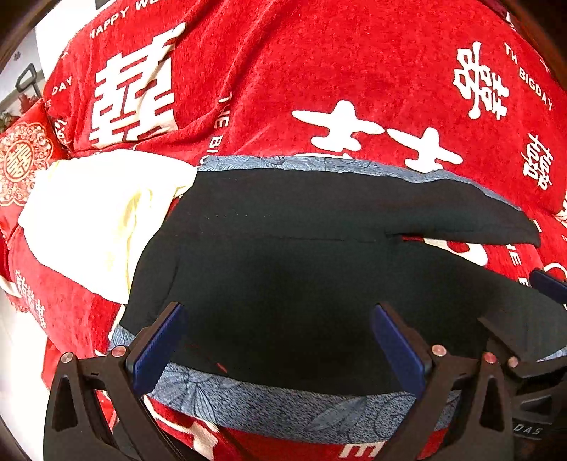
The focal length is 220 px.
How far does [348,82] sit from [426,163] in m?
0.215

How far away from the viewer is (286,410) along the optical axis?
0.432ft

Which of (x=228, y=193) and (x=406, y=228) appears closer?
(x=406, y=228)

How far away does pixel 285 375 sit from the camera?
149 mm

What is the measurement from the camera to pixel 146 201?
29.7 cm

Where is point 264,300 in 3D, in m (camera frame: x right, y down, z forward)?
(-0.012, 0.049, 0.180)

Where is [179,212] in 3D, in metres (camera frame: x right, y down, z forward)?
(-0.130, -0.038, 0.266)

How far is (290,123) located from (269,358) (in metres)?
0.389

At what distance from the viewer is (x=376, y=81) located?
288 mm

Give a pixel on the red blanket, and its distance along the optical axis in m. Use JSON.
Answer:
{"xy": [318, 63], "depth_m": 0.297}

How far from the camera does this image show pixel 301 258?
197 millimetres

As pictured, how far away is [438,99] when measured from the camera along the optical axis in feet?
0.881

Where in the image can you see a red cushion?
(22, 160)

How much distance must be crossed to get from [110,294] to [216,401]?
0.192 m

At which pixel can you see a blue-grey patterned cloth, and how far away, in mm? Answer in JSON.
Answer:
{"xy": [269, 405], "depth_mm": 135}

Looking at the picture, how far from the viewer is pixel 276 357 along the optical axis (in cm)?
15.7

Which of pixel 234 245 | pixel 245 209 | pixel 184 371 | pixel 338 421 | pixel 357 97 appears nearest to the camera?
pixel 338 421

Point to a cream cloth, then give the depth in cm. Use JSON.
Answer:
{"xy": [95, 216], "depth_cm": 25.6}

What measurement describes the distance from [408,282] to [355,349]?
79 millimetres

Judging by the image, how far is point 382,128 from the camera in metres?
0.336

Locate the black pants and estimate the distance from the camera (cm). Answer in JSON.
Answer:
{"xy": [283, 255], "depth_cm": 19.9}
